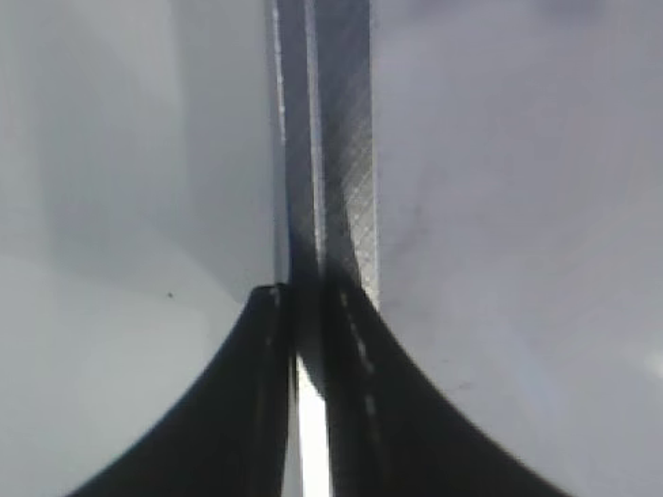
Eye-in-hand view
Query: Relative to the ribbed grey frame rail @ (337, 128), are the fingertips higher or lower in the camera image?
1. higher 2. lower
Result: 2.
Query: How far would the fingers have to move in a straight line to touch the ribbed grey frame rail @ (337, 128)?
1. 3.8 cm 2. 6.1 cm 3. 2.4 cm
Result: 1.
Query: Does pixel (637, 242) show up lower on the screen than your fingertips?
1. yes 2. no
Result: 2.
